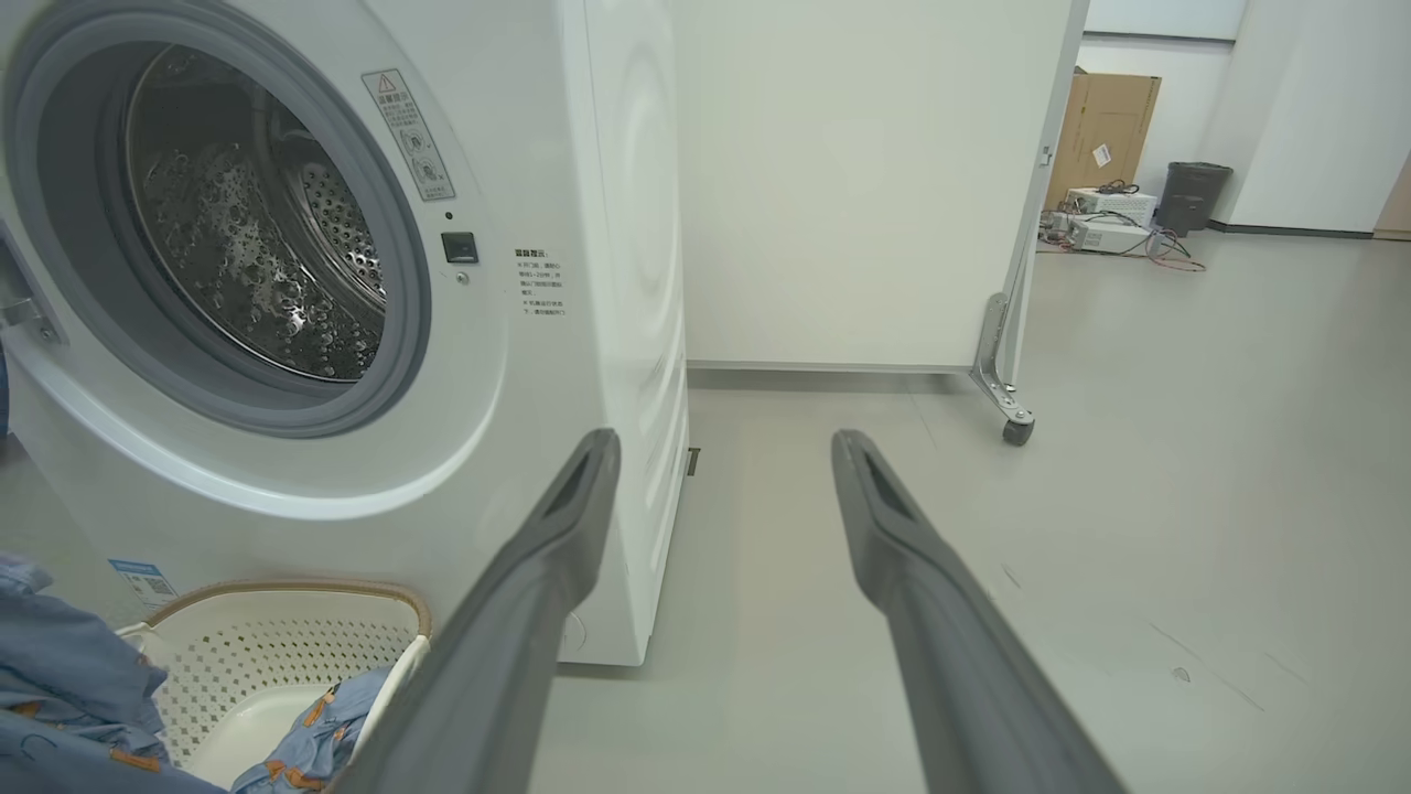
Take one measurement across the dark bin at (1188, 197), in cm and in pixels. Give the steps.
Real size ≈ 22.6 cm
Edge pixels: (1164, 191), (1215, 205)
Size in pixels = √((1215 − 1164)² + (205 − 191)²) = 53 px
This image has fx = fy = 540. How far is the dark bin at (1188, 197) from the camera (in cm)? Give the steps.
Depth = focal length × real size ÷ size in pixels = 540 × 22.6 ÷ 53 = 230.3 cm
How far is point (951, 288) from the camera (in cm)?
98.2
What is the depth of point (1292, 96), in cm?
199.7
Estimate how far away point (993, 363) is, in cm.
104.6
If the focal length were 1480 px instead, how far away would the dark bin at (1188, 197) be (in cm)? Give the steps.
Depth = focal length × real size ÷ size in pixels = 1480 × 22.6 ÷ 53 = 631.1 cm
